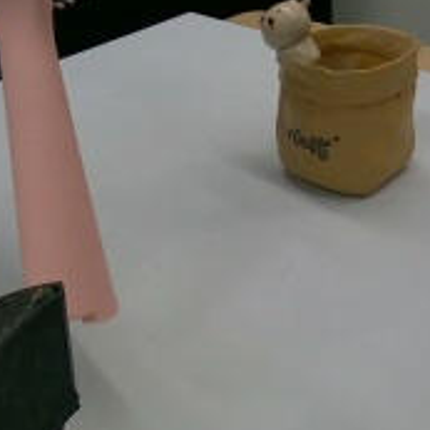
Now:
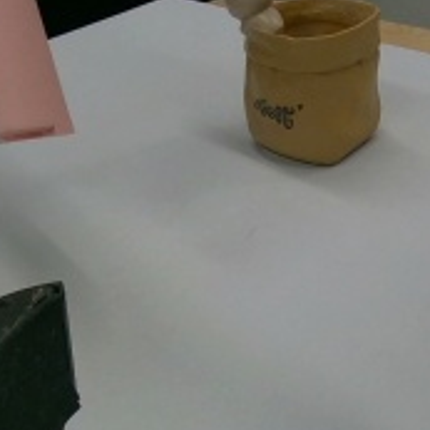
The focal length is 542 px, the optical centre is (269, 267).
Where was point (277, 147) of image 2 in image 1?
[309, 178]
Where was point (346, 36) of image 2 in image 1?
[384, 70]
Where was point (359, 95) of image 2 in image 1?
[395, 127]
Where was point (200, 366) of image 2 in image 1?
[242, 414]
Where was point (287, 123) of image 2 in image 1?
[321, 154]
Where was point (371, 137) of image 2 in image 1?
[404, 168]
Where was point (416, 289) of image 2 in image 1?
out of view
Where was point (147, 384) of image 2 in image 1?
out of view
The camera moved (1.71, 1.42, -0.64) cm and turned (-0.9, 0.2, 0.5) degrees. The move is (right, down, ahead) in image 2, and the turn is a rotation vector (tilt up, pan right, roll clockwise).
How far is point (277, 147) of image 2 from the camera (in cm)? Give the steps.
Same point in image 1: (309, 178)
Lens distortion: small
Without the rotation = (309, 178) rotated by (0.9, -0.2, -0.5) degrees = (306, 169)
Parallax in x = 306 − 277 = 29 px
Pixels from centre = 306 − 269 = 37 px
Depth = (focal length × move right − pixels from centre × move ahead) / parallax = (542 × 1.71 − 37 × (-0.64)) / 29 = (926.82 − (-23.68)) / 29 = 950.5 / 29 = 32.8 cm
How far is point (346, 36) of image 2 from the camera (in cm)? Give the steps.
Same point in image 1: (384, 70)
Lens distortion: small
Without the rotation = (384, 70) rotated by (0.9, -0.2, -0.5) degrees = (381, 59)
Parallax in x = 381 − 346 = 35 px
Pixels from centre = 381 − 269 = 112 px
Depth = (focal length × move right − pixels from centre × move ahead) / parallax = (542 × 1.71 − 112 × (-0.64)) / 35 = (926.82 − (-71.68)) / 35 = 998.5 / 35 = 28.5 cm
